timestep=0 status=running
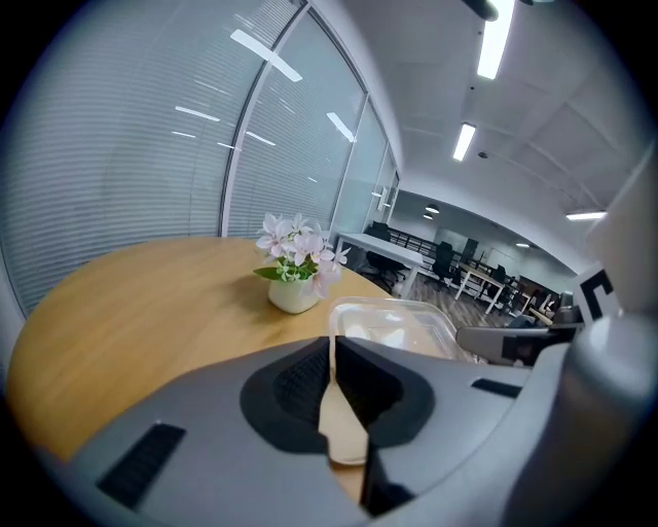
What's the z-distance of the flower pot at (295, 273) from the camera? Maybe 25 centimeters.
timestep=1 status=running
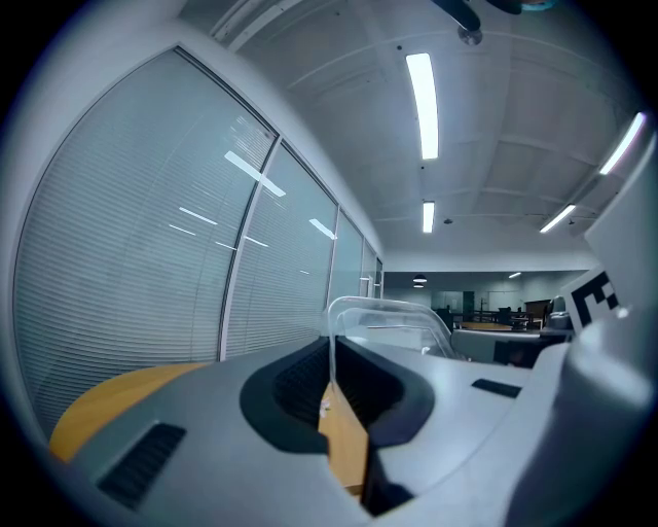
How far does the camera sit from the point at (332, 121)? I'd estimate 163 centimeters.
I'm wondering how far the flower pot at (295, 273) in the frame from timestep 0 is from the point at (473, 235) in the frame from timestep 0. 558 centimeters or so.
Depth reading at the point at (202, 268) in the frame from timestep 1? It's roughly 65 centimeters from the lens.
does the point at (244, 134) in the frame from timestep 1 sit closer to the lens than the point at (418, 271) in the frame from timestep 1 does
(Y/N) Y
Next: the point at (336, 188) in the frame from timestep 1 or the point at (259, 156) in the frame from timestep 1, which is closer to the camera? Closer: the point at (259, 156) in the frame from timestep 1
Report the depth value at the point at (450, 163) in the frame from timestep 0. Maybe 290 centimeters.
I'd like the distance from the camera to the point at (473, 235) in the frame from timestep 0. It's about 362 centimeters away.
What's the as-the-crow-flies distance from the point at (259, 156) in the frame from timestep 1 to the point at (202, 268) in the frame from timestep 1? They're about 82 centimeters apart.
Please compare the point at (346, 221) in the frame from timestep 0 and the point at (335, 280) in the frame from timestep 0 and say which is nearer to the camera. Closer: the point at (335, 280) in the frame from timestep 0
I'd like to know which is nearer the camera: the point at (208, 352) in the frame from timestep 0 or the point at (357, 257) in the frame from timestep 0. It's the point at (208, 352) in the frame from timestep 0.
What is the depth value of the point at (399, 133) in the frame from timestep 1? Roughly 173 centimeters from the viewpoint.
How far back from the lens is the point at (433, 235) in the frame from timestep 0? Its depth is about 426 centimeters.
